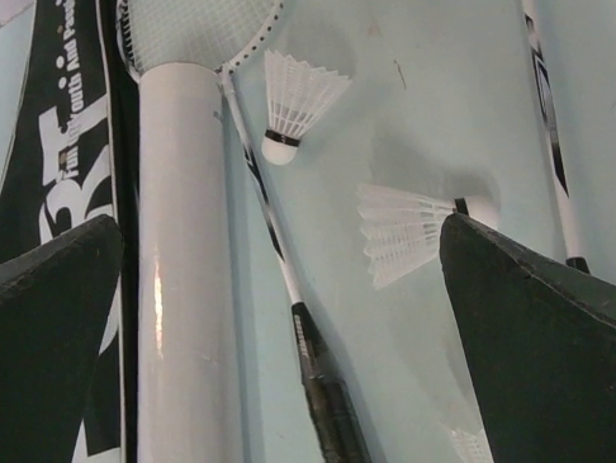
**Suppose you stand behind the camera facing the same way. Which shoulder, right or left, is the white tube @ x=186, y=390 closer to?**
Left.

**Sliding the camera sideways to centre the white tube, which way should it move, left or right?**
Left.

